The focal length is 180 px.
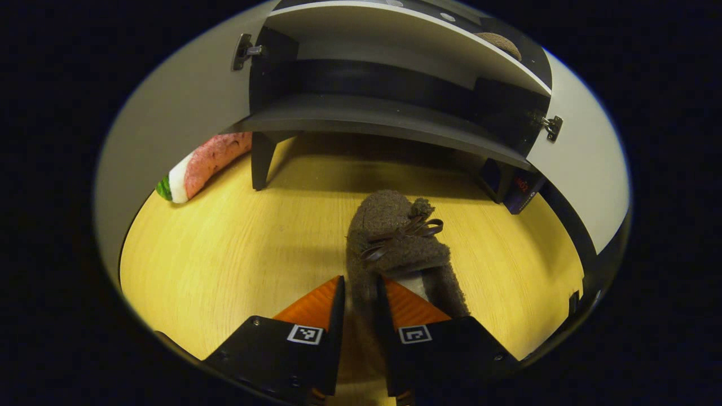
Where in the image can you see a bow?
(401,235)

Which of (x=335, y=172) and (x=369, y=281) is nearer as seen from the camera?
(x=369, y=281)

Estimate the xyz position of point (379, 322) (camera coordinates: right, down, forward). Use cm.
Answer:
(1.1, 7.5, 8.3)

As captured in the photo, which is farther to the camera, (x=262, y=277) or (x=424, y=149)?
(x=424, y=149)

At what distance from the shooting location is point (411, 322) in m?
0.077

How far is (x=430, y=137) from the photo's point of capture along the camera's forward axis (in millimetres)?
185

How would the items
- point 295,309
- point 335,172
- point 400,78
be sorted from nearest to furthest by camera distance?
point 295,309 < point 335,172 < point 400,78

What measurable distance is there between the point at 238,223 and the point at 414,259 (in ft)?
0.667

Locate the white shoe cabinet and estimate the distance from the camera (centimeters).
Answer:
[395,121], 19.3 centimeters

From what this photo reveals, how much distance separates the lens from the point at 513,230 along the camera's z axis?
0.250 meters

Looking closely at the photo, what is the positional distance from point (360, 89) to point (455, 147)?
317mm

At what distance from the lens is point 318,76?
0.316m

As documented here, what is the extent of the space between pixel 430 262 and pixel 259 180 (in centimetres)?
24.0

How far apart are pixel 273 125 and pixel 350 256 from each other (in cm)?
17.0

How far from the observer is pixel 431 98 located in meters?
0.376

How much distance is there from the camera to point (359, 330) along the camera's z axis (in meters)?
0.124

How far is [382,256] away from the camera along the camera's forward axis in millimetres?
144

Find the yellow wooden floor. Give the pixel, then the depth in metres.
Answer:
(237,265), 0.150 metres

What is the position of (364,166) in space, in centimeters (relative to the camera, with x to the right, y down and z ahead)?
(0.7, -8.1, 31.0)

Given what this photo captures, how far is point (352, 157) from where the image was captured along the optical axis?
0.328m
